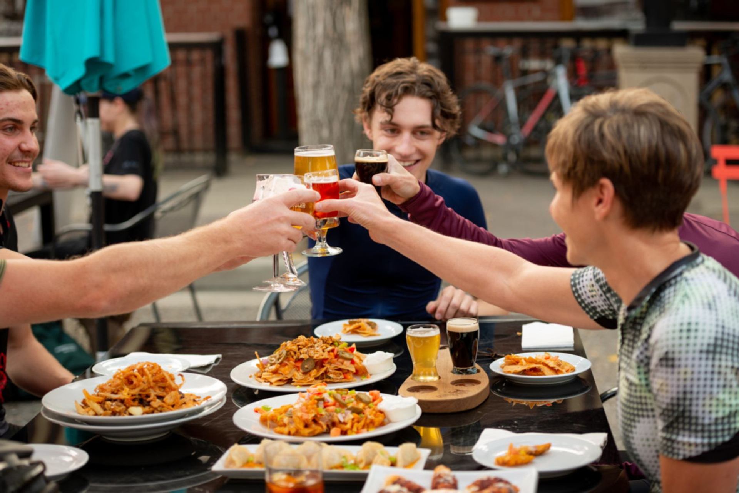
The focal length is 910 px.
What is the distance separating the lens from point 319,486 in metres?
1.65

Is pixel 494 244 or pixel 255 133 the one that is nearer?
pixel 494 244

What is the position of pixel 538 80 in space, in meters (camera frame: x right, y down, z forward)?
(2.10, -2.07, 11.34)

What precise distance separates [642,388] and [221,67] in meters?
9.95

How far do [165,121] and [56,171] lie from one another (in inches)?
289

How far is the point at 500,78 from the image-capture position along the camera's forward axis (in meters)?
12.4

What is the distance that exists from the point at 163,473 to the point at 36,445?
0.33 metres

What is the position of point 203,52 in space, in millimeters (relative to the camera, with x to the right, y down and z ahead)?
(-2176, -2531, 11898)

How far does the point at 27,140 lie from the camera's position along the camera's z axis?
3090 millimetres

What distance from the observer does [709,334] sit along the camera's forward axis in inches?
67.4

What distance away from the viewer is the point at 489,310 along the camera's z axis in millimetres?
3373

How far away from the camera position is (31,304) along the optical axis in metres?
2.00

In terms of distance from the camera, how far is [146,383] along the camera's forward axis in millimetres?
2238

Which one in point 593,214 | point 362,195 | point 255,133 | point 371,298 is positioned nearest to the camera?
point 593,214

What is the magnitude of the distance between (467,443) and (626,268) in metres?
0.56

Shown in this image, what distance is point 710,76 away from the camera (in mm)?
11586

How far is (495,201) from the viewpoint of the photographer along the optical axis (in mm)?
9664

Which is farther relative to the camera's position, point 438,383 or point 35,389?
point 35,389

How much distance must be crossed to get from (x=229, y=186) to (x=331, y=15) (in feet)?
13.2

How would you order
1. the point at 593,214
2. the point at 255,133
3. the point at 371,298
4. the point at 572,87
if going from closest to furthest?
the point at 593,214
the point at 371,298
the point at 572,87
the point at 255,133

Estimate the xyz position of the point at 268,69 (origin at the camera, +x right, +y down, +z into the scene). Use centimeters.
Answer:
(-149, -262, 1345)

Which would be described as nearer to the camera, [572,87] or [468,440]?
[468,440]

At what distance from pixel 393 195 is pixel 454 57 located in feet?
28.8
